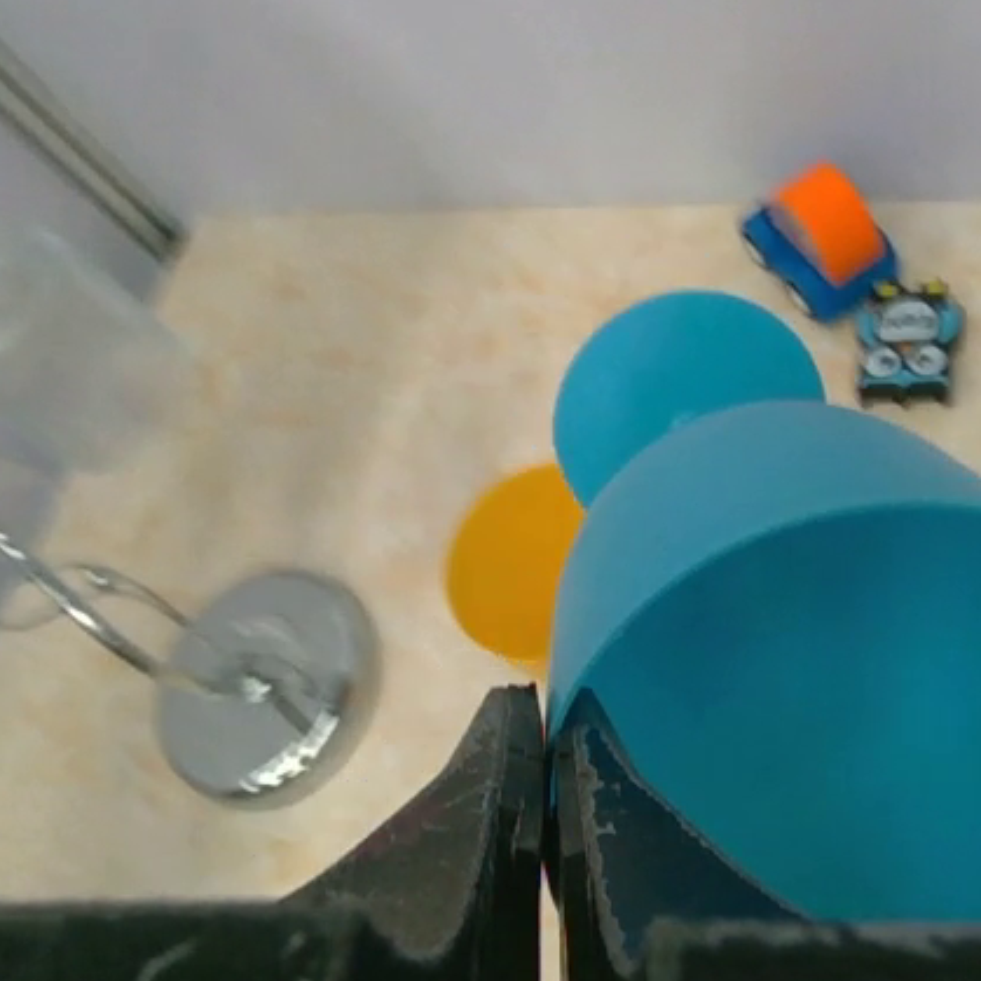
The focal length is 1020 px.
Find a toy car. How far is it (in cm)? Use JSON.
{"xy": [811, 235], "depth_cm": 52.9}
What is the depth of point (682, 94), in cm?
58.0
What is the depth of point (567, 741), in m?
0.117
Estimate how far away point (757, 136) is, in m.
0.591
